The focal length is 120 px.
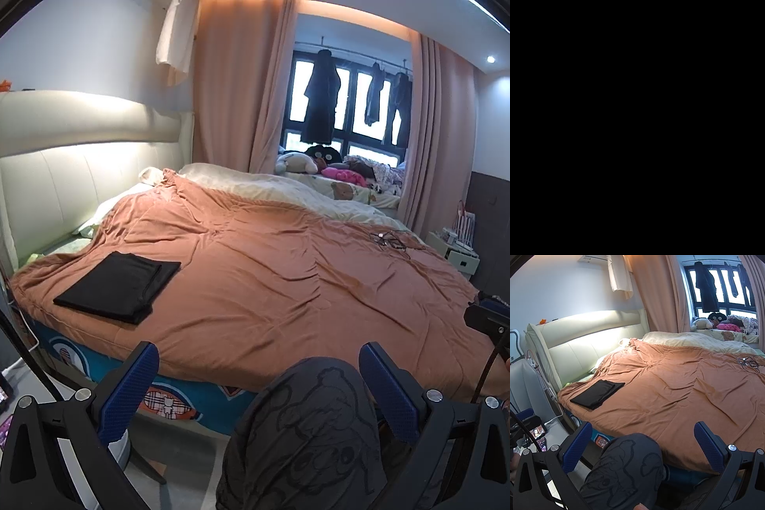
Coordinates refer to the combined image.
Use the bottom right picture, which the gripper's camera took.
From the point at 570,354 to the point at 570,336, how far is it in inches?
9.52

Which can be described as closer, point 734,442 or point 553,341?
point 734,442

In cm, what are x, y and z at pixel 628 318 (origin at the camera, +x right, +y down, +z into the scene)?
(-17.6, -114.3, 195.5)

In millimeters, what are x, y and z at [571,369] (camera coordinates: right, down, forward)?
(-808, -164, 1348)

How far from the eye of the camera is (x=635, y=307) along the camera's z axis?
2103 millimetres

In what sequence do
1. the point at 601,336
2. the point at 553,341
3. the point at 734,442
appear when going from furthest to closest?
1. the point at 601,336
2. the point at 553,341
3. the point at 734,442

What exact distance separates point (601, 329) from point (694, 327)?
1429 millimetres

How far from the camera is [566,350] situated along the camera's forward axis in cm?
126.3

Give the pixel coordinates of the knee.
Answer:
(625, 469)

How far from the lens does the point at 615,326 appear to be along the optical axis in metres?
1.794

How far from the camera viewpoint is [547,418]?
2.147 ft

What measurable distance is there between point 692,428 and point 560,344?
5.121 feet

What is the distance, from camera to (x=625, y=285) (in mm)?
1623

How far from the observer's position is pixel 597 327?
1.578 metres

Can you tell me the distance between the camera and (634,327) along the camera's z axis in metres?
2.072

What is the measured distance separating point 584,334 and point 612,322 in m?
0.523

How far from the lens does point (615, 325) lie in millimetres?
1787
